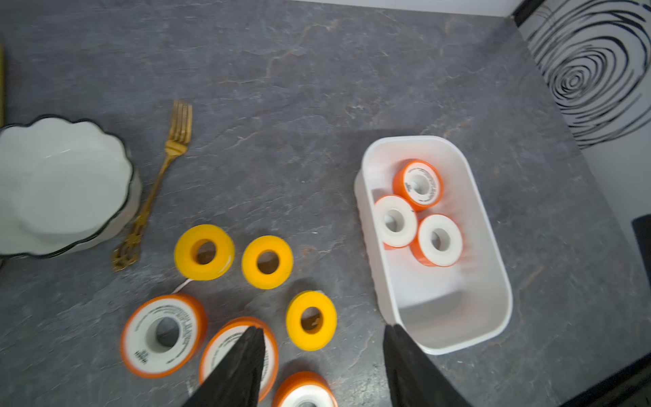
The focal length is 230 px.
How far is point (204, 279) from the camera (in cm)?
24.9
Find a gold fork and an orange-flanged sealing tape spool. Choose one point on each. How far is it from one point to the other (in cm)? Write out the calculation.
Gold fork: pixel (127, 253), depth ≈ 25.7 cm
Orange-flanged sealing tape spool: pixel (150, 359), depth ≈ 22.1 cm
Difference in the image plane ≈ 10.4 cm
Depth difference = 25.7 − 22.1 = 3.6 cm
Straight-line distance = √(difference in the image plane² + depth difference²) = √(10.4² + 3.6²) = 11.0 cm
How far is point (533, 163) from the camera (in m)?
0.449
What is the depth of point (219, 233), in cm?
26.4
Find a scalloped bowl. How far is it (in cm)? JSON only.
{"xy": [71, 187], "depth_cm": 25.7}
